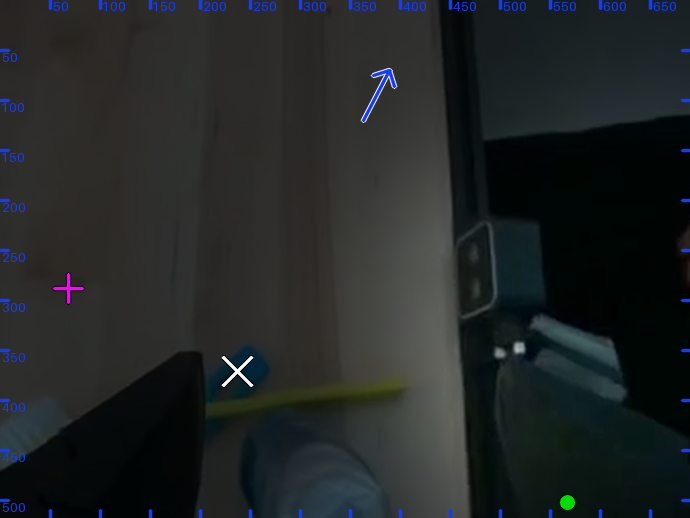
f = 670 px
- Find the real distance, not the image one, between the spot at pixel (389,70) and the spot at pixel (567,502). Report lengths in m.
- 0.408 m.
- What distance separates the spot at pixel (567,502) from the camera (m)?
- 0.086 m.
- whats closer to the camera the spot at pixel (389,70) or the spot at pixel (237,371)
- The spot at pixel (237,371).
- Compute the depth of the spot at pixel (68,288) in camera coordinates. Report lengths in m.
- 0.373 m.
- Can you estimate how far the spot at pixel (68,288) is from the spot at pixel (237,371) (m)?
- 0.108 m.
